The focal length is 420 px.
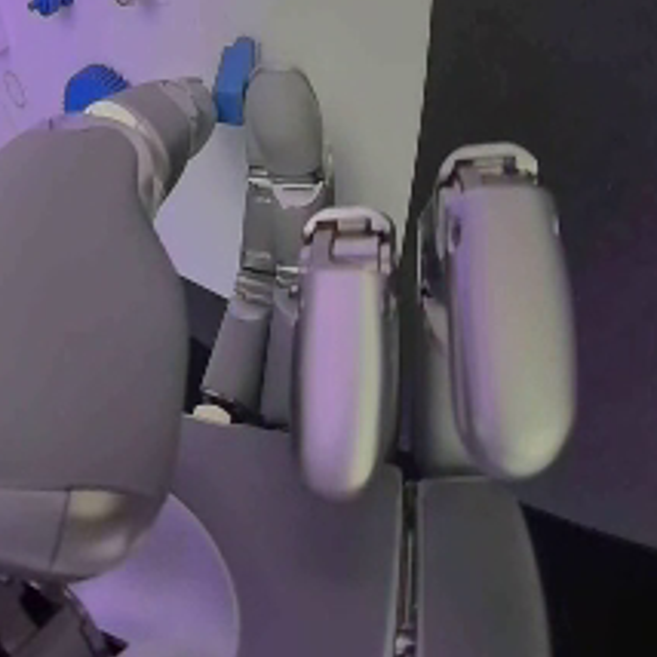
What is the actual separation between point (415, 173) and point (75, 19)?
6.51 inches

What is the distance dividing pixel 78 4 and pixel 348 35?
129mm

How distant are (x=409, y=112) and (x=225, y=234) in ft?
0.357

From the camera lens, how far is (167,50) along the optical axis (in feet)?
0.476

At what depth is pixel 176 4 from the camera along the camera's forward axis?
0.129m

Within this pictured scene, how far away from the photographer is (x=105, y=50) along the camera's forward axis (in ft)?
0.508

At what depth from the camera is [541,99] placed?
0.117 meters

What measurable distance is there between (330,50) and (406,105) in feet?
0.096

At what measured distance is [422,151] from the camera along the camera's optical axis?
0.464 ft

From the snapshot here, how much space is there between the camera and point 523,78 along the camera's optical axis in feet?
0.377

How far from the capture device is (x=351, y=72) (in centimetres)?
12.9

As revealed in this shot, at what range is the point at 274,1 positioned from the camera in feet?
0.392

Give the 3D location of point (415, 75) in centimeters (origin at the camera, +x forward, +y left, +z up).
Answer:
(12.4, -3.1, 6.1)

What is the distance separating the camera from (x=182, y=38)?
139 mm

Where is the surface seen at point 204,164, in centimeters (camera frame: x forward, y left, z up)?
(17.9, 5.5, 5.9)

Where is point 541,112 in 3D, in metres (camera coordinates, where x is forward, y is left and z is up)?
(0.120, -0.070, 0.047)
